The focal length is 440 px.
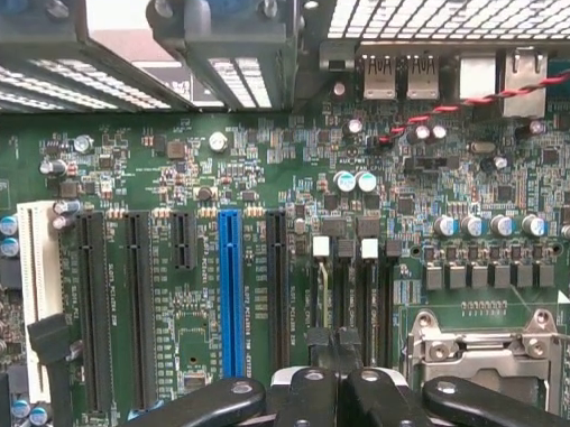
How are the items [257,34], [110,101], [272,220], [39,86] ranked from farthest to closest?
[272,220] → [110,101] → [39,86] → [257,34]

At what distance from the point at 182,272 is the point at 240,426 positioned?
0.397 ft

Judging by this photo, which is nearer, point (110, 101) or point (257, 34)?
point (257, 34)

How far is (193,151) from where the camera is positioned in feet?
0.650

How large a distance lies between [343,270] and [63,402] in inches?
5.38

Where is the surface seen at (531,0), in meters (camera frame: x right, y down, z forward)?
(0.069, -0.060, 0.119)

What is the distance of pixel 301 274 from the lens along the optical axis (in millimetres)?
203

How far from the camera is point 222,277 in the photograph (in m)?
0.196

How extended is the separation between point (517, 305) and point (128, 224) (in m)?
0.181

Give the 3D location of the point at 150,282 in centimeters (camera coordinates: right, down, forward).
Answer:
(-6.0, 3.1, 20.3)

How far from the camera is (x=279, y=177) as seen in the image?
0.651 ft

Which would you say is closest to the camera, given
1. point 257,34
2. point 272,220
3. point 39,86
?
point 257,34

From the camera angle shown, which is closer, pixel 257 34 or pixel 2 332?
pixel 257 34

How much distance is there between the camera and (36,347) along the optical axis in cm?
18.2

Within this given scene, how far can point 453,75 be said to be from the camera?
171mm

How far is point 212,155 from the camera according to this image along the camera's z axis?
0.650 feet

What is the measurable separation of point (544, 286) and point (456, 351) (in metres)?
0.050

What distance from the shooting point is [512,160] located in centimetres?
19.6

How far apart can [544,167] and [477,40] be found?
76 millimetres

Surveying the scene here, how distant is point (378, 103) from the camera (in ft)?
0.634

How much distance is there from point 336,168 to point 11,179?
0.144m

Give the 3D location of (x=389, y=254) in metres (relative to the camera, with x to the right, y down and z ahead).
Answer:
(0.043, 0.017, 0.181)

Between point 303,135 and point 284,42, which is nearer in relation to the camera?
point 284,42
